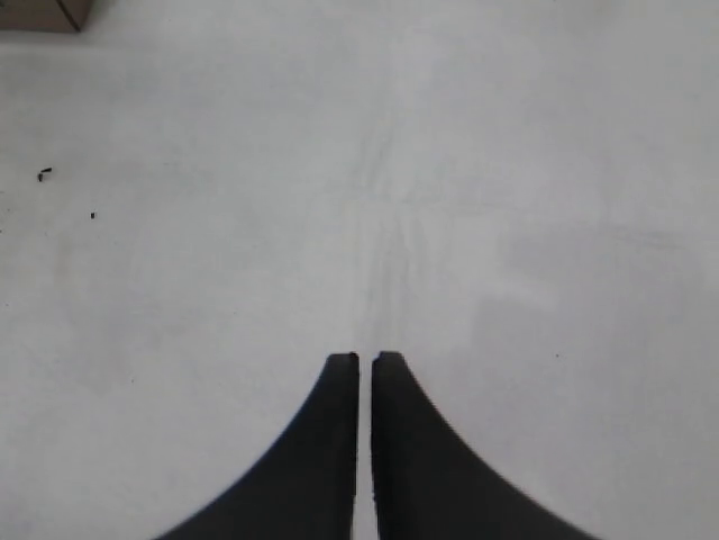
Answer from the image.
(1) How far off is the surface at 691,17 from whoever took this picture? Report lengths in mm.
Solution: 370 mm or so.
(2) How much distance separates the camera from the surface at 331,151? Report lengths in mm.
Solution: 326 mm or so.
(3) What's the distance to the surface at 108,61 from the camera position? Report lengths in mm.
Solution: 352 mm, roughly.
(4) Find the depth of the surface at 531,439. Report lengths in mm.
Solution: It's 261 mm away.
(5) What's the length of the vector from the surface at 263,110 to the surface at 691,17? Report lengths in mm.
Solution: Around 292 mm, point to point.
